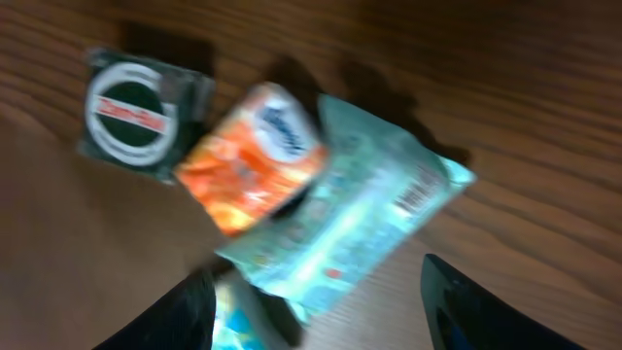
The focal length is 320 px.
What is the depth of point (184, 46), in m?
0.185
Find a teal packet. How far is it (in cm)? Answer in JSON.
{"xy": [351, 224], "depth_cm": 14.7}
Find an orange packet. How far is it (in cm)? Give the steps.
Position in the image: (247, 159)
Endpoints: (203, 206), (306, 112)
Span in pixels = √((306 − 203)² + (206 − 112)²) = 139 px
Actual span ≈ 7.3 cm
Depth = focal length × actual span / span in pixels = 320 × 7.3 / 139 = 16.8 cm
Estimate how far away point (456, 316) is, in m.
0.073
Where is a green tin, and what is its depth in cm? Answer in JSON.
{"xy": [141, 111], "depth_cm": 17.0}
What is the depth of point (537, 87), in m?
0.156
